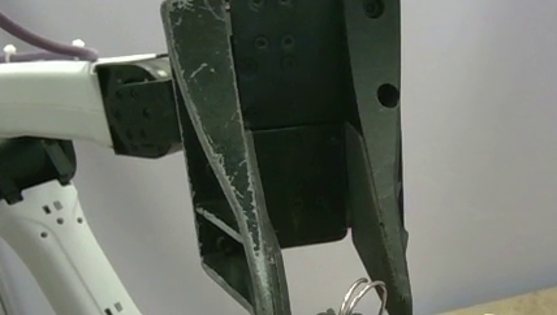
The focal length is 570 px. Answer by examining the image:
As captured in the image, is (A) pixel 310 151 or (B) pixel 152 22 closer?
(A) pixel 310 151

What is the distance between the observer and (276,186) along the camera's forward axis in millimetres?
228

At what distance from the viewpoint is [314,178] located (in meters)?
0.229

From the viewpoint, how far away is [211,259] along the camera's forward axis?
223 millimetres

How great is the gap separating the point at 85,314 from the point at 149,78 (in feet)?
0.859

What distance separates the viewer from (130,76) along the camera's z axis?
349mm

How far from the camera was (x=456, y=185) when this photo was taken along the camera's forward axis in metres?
0.782

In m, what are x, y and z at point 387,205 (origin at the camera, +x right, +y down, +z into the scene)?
(0.035, 0.015, 0.179)

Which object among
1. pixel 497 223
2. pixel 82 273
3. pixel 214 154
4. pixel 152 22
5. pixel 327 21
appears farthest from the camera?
pixel 497 223

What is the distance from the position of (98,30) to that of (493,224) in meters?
0.594

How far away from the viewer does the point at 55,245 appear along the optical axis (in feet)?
1.661

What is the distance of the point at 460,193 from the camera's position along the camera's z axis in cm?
78.4

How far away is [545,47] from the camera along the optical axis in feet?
2.452

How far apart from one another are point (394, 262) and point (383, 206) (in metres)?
0.020

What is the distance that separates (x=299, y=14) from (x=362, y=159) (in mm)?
60

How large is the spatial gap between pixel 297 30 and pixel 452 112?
59.4 centimetres

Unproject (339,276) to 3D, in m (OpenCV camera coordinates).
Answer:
(0.088, 0.172, 0.802)

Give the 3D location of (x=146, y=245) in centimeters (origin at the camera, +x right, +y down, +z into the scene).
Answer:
(-17.9, 12.2, 79.7)

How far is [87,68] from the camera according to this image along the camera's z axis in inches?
15.11

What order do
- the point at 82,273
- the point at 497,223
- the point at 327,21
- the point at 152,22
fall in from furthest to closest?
the point at 497,223 → the point at 152,22 → the point at 82,273 → the point at 327,21

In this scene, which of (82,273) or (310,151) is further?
(82,273)

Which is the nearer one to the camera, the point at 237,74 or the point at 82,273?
the point at 237,74

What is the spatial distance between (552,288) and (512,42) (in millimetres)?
365
